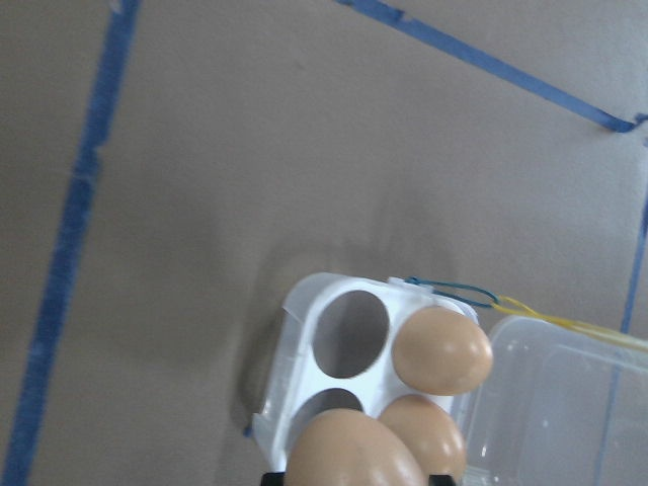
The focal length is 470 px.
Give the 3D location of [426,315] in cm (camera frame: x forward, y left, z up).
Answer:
(23.7, -5.1, -3.5)

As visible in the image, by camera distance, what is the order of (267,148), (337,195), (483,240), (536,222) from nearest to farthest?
(267,148) → (337,195) → (483,240) → (536,222)

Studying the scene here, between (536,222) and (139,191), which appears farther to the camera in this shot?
(536,222)

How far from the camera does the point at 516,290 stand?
0.32m

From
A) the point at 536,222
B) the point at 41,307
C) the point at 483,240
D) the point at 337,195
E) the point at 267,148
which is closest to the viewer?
the point at 41,307

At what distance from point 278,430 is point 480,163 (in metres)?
0.20

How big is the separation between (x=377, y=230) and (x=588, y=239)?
192mm

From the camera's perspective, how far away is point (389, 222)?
26.6 cm

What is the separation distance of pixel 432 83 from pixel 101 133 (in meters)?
0.18

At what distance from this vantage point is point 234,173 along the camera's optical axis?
22.3 cm

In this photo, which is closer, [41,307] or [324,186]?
[41,307]

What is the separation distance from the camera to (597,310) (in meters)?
0.37

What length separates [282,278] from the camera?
9.40 inches

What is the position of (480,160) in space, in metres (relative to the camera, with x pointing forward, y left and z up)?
(0.294, -0.097, 0.053)

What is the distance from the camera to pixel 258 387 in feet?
0.78

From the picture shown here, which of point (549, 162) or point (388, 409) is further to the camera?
point (549, 162)

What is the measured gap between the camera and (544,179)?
324mm

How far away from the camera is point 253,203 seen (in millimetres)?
228

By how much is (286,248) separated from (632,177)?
0.30 metres

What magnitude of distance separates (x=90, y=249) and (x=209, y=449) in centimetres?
11.0

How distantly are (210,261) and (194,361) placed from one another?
0.05 metres

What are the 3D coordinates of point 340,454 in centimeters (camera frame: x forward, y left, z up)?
(15.1, -0.5, -6.7)

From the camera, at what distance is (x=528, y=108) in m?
0.31
